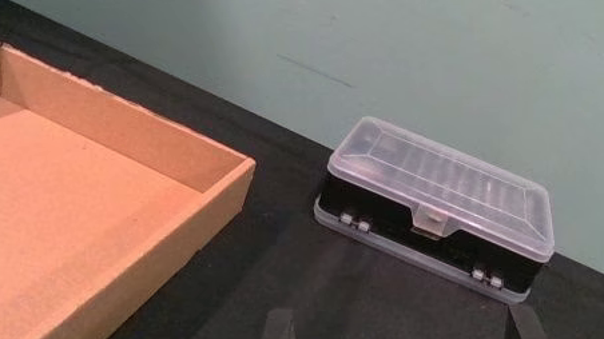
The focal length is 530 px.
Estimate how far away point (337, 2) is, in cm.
69.6
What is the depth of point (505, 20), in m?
0.632
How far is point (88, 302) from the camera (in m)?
0.199
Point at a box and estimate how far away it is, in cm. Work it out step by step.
Location: (402, 192)
Edge pixels: (329, 163), (551, 256)
Apparent size = √((551 - 329)² + (256 - 163)²) = 241 px
Actual size ≈ 15.2 cm
Distance = focal length · actual size / apparent size = 530 · 15.2 / 241 = 33.4 cm
